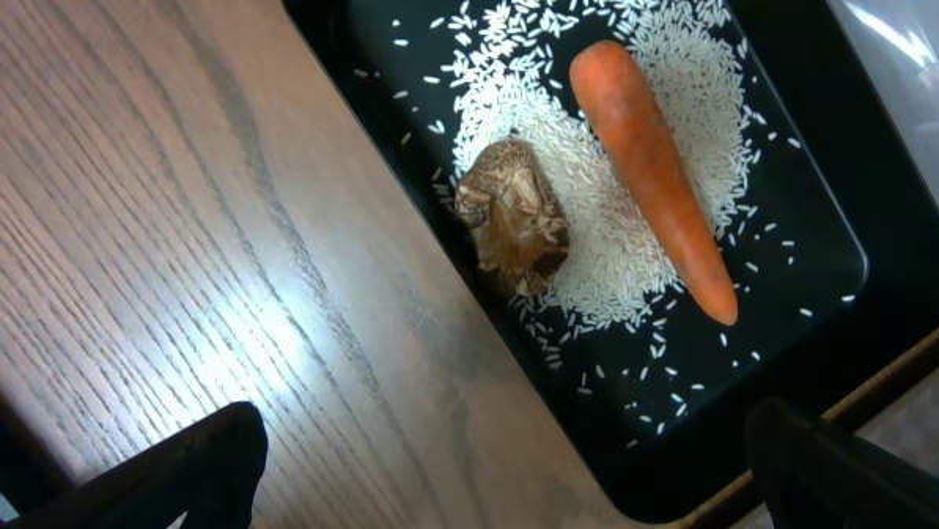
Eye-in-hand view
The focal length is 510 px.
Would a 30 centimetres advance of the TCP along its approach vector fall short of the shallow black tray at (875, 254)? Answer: No
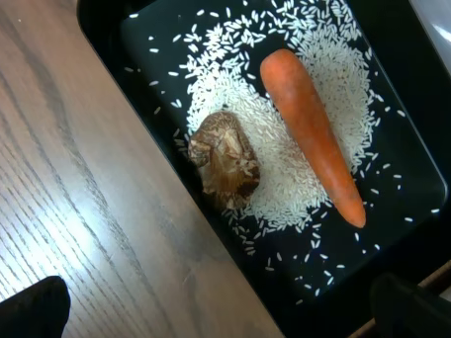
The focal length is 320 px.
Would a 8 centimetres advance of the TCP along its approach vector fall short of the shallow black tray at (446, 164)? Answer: Yes
